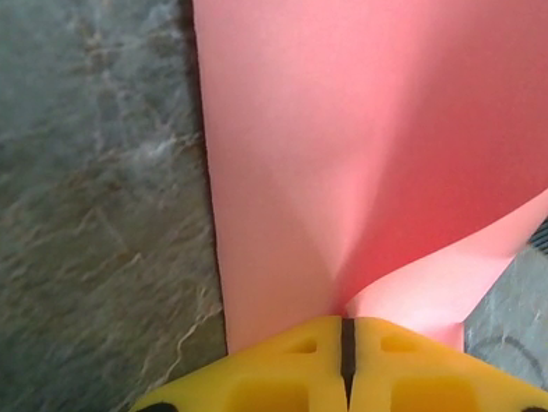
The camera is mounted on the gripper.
### Is the gap between the fingertips and the paper at pixel (438, 2) smaller than 90 mm? True or false?
True

